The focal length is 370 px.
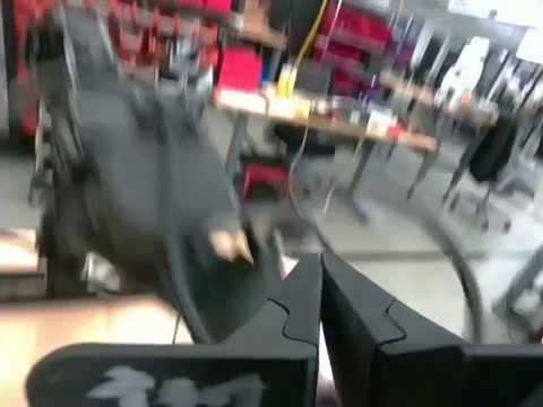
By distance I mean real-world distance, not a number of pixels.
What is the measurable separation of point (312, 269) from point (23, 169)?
2.772m

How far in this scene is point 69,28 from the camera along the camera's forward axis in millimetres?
340

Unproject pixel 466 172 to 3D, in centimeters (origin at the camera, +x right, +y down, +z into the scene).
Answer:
(212.6, -33.8, 389.7)

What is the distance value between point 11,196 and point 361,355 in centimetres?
253.0

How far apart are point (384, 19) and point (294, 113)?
3.090 meters

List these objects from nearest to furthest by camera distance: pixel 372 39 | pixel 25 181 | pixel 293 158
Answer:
pixel 25 181 < pixel 293 158 < pixel 372 39

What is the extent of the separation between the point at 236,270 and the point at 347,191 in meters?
3.215

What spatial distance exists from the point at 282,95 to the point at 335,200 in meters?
1.119

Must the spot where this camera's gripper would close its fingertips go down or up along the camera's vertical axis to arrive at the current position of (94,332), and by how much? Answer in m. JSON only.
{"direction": "down", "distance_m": 0.185}

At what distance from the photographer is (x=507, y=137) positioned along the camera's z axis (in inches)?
131.10

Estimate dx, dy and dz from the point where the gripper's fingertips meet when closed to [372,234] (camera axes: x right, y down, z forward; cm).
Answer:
(81.0, 23.3, 283.0)

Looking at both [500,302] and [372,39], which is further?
[372,39]

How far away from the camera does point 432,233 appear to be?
326.6 centimetres

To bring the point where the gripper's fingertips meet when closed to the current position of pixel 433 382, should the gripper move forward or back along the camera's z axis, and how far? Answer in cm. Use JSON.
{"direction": "back", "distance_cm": 6.9}

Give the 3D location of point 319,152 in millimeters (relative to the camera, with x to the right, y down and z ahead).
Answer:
(388, -410, 2917)

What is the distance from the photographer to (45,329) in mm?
563

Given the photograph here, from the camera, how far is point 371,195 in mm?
3643

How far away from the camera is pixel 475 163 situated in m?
3.660

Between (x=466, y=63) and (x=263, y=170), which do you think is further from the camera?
(x=466, y=63)

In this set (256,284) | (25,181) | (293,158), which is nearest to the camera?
(256,284)

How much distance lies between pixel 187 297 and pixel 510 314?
2.908 metres

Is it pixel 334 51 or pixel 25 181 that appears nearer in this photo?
pixel 25 181

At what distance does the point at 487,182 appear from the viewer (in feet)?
11.746

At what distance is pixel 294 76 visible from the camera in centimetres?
258.6

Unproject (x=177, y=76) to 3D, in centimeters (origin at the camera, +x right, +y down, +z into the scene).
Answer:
(-52.1, -70.5, 204.1)

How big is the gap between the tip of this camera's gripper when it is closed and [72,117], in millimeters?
199

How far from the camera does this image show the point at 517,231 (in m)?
3.877
